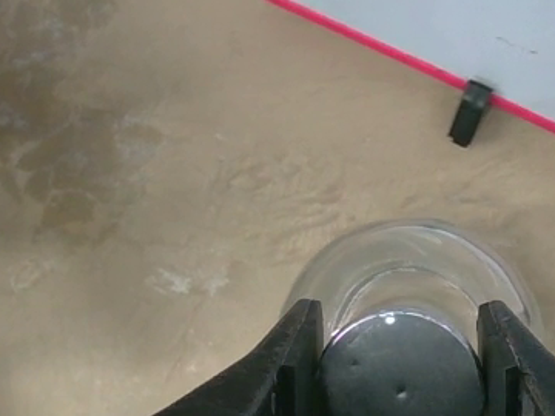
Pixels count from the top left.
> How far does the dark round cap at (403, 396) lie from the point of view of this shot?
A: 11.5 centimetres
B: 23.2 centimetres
A
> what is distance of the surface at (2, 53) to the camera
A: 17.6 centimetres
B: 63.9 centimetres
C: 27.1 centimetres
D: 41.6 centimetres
D
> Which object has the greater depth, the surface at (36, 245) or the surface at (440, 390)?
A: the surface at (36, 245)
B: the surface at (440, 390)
A
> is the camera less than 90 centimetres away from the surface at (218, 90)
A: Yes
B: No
A
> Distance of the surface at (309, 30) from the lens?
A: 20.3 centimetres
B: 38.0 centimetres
B
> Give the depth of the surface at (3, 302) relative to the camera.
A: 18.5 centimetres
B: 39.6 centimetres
B
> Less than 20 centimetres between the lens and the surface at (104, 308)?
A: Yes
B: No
B
